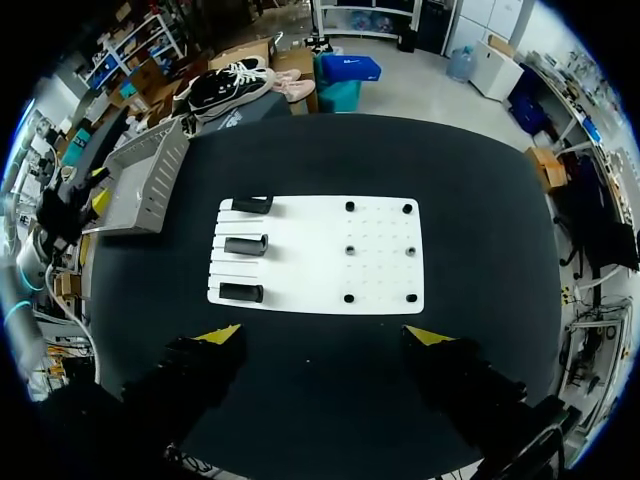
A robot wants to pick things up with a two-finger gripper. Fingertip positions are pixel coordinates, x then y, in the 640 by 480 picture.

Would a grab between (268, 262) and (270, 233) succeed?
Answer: Yes

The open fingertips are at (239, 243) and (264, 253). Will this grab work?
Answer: No

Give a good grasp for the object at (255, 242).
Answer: [[249, 264], [253, 233]]

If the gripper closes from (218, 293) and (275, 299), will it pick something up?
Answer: Yes

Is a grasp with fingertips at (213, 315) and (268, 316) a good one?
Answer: No

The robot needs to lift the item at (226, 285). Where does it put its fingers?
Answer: [[244, 307], [245, 276]]

